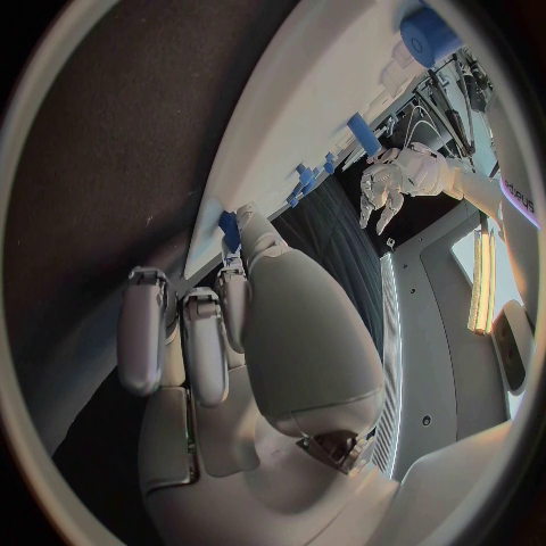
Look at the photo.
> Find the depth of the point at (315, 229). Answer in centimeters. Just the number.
108.0
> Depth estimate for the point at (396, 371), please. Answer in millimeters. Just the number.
1139
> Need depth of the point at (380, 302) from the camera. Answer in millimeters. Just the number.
1733
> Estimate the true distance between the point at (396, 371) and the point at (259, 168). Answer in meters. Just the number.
1.909
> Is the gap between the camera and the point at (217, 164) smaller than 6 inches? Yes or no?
yes
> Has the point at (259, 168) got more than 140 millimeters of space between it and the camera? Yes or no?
no
